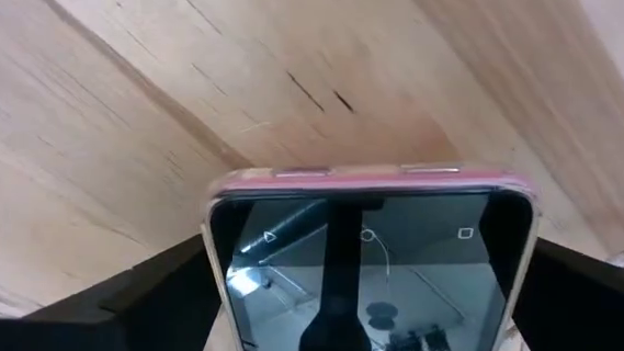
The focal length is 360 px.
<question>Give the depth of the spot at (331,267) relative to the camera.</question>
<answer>8.0 cm</answer>
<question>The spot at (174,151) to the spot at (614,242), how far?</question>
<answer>13.3 cm</answer>
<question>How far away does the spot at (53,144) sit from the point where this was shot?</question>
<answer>9.0 cm</answer>
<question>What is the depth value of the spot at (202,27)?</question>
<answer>7.9 cm</answer>
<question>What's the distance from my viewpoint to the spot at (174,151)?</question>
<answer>9.2 cm</answer>
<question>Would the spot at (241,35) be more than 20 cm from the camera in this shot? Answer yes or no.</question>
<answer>No</answer>
